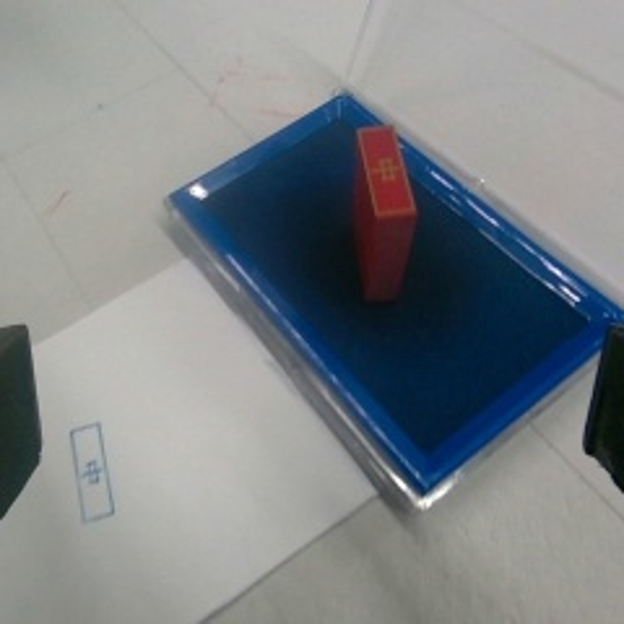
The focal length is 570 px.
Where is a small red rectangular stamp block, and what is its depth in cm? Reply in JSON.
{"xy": [386, 214], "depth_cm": 14.2}
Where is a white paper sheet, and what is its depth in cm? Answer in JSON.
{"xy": [188, 430], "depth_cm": 17.8}
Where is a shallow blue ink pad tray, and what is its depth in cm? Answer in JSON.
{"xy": [282, 323], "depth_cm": 17.7}
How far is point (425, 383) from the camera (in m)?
0.16
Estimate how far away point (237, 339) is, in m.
0.19
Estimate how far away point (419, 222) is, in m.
0.19
